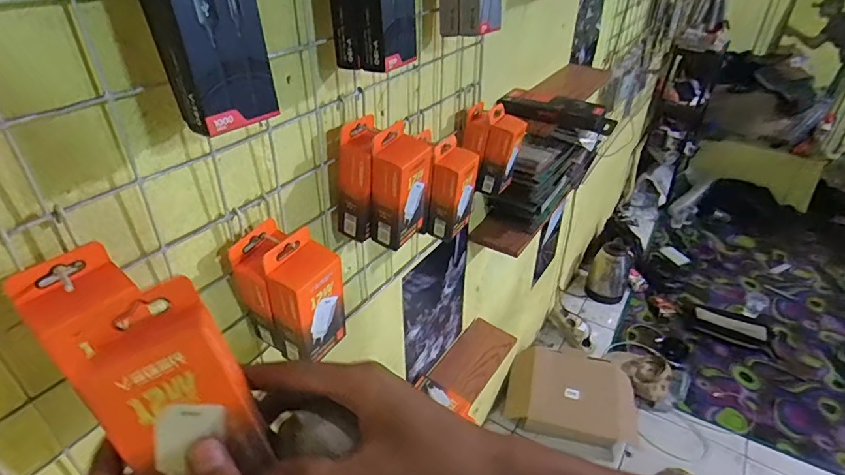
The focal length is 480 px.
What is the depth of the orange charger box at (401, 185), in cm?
50.4
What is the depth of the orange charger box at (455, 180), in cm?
61.2
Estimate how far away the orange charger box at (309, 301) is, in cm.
43.3
